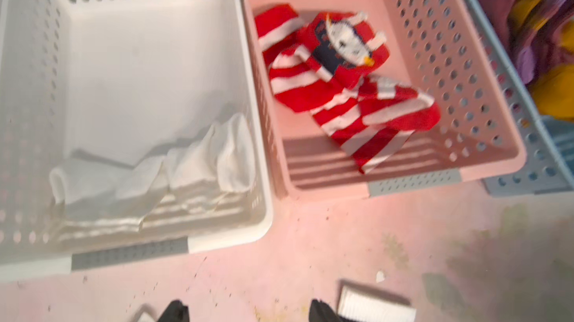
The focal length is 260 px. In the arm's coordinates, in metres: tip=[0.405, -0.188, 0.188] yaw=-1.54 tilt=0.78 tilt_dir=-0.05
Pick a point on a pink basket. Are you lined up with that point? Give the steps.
Pink basket: pixel (451, 44)
Where the gripper would land if lowered straight down: (235, 265)
Gap right in the picture ~ 0.218 m
Gap up in the picture ~ 0.202 m
Picture right, in the arm's axes = (cos(yaw), sin(yaw)) = (cos(-1.54), sin(-1.54)) = (0.031, -1.000)
Picture up, in the arm's axes = (-sin(yaw), cos(yaw)) = (1.000, 0.031)
Move = gap right * picture right + gap up * picture up = 0.218 * (0.031, -1.000) + 0.202 * (1.000, 0.031) = (0.209, -0.212) m
Goal = tip + move = (0.405, -0.188) + (0.209, -0.212) = (0.614, -0.400) m
Length of the move = sqrt(0.209**2 + (-0.212)**2) = 0.298 m
Lined up (within 0.02 m)? 0.298 >= 0.02, so no
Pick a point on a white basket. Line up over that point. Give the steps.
White basket: pixel (3, 105)
Where the gripper would land if lowered straight down: (235, 265)
Gap right in the picture ~ -0.194 m
Gap up in the picture ~ 0.121 m
Picture right, in the arm's axes = (cos(yaw), sin(yaw)) = (cos(-1.54), sin(-1.54)) = (0.031, -1.000)
Picture up, in the arm's axes = (-sin(yaw), cos(yaw)) = (1.000, 0.031)
Move = gap right * picture right + gap up * picture up = -0.194 * (0.031, -1.000) + 0.121 * (1.000, 0.031) = (0.115, 0.198) m
Goal = tip + move = (0.405, -0.188) + (0.115, 0.198) = (0.520, 0.010) m
Length of the move = sqrt(0.115**2 + 0.198**2) = 0.229 m
Lined up before the move (within 0.02 m)? 0.229 >= 0.02, so no
